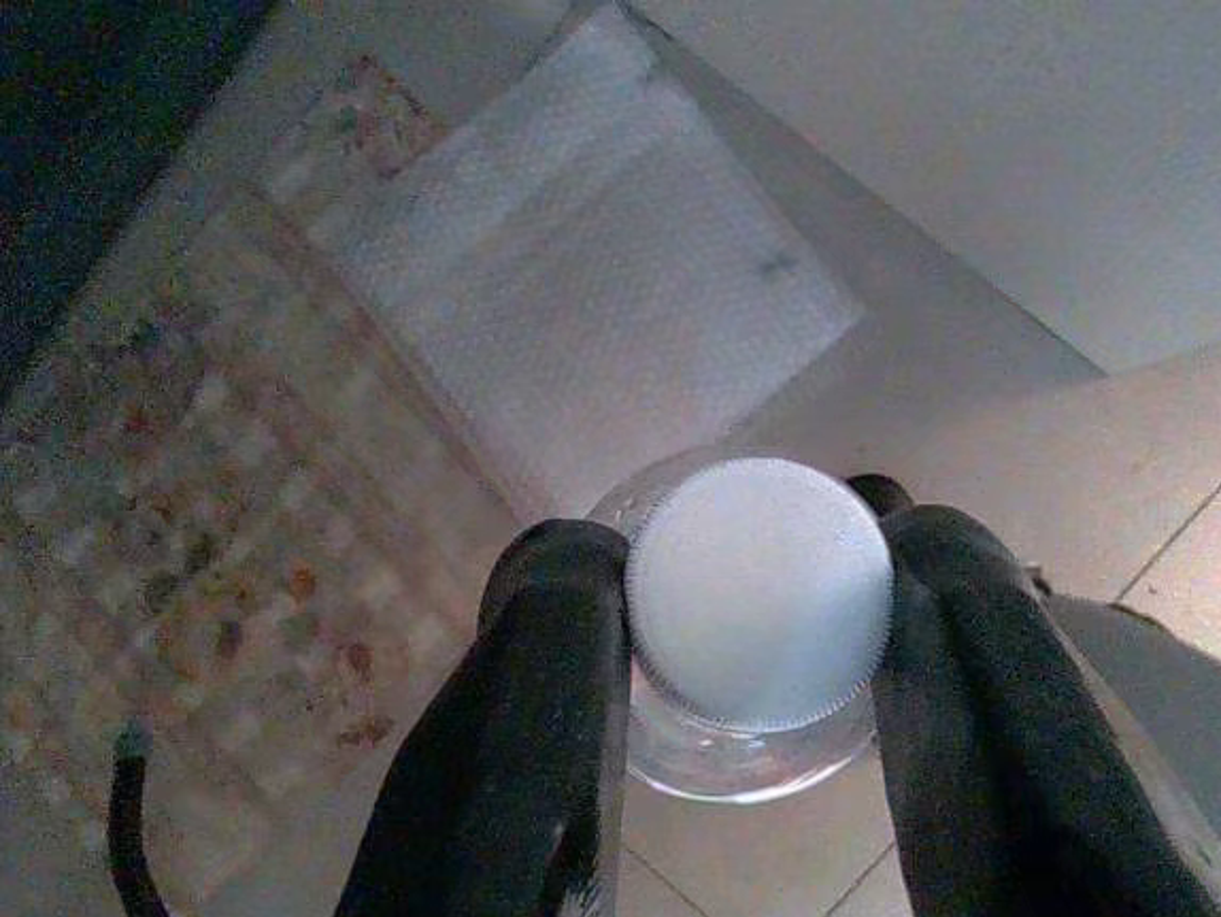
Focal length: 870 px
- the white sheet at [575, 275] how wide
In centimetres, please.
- 28 centimetres.
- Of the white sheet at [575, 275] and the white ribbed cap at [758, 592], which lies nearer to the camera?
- The white ribbed cap.
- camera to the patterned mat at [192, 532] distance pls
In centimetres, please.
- 69 centimetres.
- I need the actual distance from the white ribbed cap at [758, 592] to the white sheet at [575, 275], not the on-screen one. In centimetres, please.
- 57 centimetres.
